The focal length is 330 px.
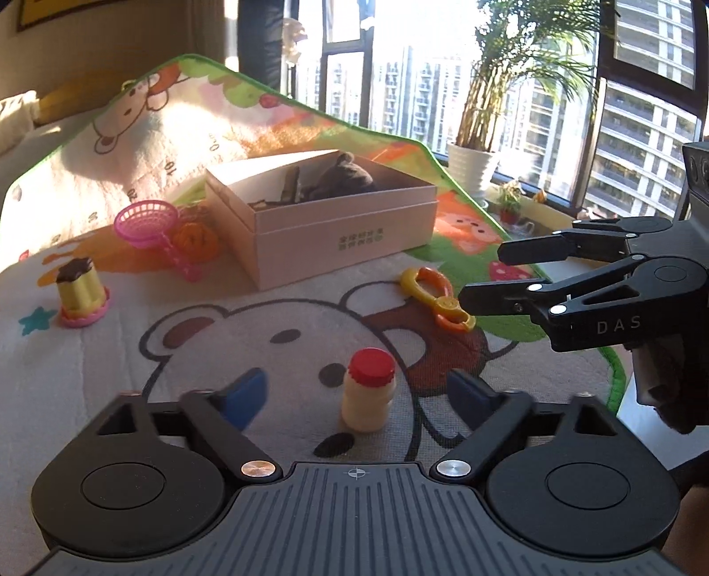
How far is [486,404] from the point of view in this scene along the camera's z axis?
100 mm

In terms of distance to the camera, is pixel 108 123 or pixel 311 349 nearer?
pixel 311 349

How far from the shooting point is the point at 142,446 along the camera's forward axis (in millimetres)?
58

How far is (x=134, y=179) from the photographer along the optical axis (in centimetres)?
55.4

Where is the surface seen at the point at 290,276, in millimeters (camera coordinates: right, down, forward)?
(-54, -13, 277)

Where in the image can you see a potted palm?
(488,111)

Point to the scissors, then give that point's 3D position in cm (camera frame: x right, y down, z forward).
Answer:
[437,299], at (6.6, 0.6, 26.0)

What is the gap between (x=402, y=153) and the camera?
0.62m

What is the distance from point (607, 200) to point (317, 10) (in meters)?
3.28

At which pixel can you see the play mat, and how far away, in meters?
(133, 355), 0.196 meters

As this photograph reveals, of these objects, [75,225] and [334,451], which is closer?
[334,451]

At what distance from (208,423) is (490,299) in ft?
0.47

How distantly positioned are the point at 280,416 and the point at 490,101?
78.93 inches

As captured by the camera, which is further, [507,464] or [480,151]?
[480,151]

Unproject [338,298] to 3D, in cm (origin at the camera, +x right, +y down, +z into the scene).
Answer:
(-1.3, 0.5, 27.0)

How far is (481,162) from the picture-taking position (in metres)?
1.70

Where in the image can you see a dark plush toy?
[341, 180]

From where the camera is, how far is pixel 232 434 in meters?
0.07

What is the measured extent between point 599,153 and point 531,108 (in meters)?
0.54

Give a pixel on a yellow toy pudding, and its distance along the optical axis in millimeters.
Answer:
(80,288), 203 millimeters

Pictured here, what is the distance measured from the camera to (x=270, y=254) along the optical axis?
0.834ft

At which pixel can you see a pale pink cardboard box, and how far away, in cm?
(337, 226), 27.8 cm

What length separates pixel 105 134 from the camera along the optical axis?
1.733 feet
